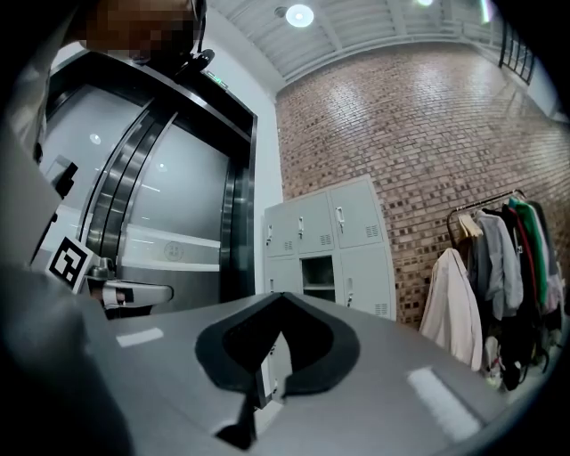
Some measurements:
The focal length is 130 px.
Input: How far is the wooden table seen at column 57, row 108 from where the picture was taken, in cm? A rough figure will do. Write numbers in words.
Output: not in view
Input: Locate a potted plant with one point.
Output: not in this picture
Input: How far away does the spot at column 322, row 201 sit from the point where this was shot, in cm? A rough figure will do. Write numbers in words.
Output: eighty-seven centimetres
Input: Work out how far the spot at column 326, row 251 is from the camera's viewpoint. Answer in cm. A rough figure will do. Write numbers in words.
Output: seventy-nine centimetres
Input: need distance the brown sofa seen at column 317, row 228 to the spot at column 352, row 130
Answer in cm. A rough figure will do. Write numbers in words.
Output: not in view
